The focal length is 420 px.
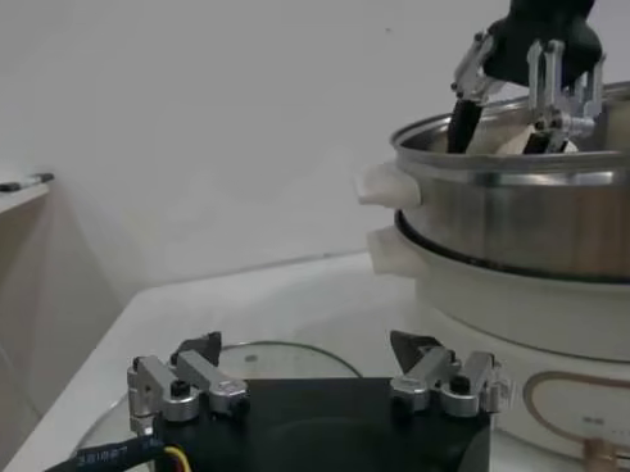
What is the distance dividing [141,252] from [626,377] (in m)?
0.642

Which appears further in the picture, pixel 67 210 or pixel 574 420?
pixel 67 210

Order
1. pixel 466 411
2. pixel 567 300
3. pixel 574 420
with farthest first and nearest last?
1. pixel 574 420
2. pixel 567 300
3. pixel 466 411

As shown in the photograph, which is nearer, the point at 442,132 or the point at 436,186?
the point at 436,186

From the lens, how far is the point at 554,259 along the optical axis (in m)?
0.250

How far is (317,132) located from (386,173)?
0.316 m

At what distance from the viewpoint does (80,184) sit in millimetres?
648

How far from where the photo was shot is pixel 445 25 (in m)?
0.592

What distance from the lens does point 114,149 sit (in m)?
0.633

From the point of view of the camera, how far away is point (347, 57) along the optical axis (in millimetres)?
603

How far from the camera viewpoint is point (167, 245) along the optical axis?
0.686 m

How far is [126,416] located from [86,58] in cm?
49.7

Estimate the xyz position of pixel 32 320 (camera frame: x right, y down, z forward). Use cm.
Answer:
(-51.1, 15.2, 72.1)

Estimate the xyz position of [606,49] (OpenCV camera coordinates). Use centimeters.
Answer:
(40.0, -25.7, 60.8)

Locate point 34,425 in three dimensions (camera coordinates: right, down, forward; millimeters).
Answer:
(-565, 380, 797)

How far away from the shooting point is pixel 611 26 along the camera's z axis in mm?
599

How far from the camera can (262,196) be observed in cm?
66.6

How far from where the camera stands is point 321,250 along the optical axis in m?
0.699

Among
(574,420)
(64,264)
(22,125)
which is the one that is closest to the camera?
(574,420)

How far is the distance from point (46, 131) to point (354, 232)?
0.507m

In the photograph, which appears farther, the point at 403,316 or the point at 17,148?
the point at 17,148

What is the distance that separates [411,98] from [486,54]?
0.305 metres

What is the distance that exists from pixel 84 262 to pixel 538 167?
69.1 cm
